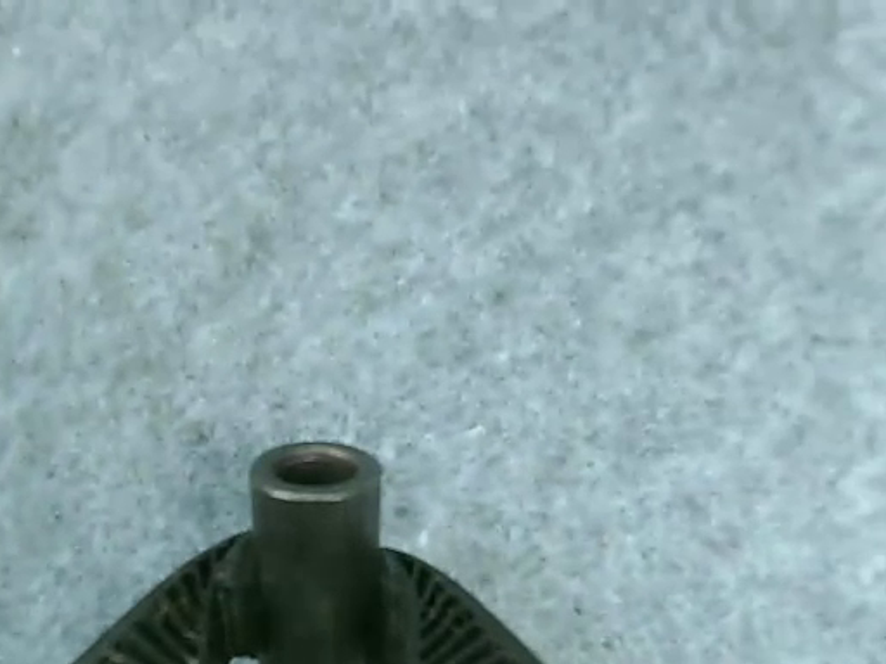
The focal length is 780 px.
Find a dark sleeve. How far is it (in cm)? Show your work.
Pixel: (315, 536)
Opposite edges: (259, 576), (380, 570)
Span in pixels = √((380 − 259)² + (576 − 570)²) = 121 px
Actual span ≈ 1.7 cm
Depth = focal length × actual span / span in pixels = 780 × 1.7 / 121 = 11.0 cm
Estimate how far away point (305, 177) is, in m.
0.143
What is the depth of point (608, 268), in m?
0.136
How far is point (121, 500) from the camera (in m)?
0.149
